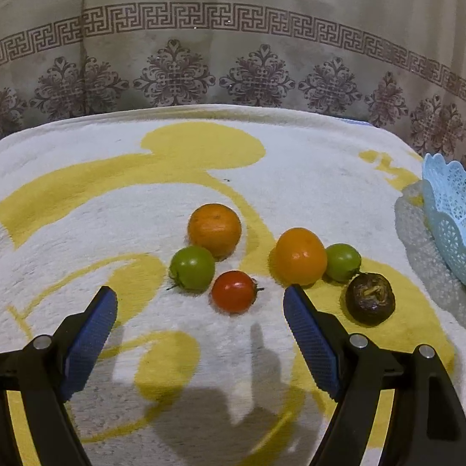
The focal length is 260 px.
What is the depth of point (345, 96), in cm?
43.5
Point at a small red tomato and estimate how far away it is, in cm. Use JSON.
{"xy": [234, 290], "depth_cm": 15.1}
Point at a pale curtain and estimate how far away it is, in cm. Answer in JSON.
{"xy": [203, 23], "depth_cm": 33.9}
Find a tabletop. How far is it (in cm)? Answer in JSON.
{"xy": [288, 160], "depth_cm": 29.0}
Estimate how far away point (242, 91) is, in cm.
42.6
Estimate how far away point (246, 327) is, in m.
0.152
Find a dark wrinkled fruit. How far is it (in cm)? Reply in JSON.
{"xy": [370, 297], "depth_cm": 14.0}
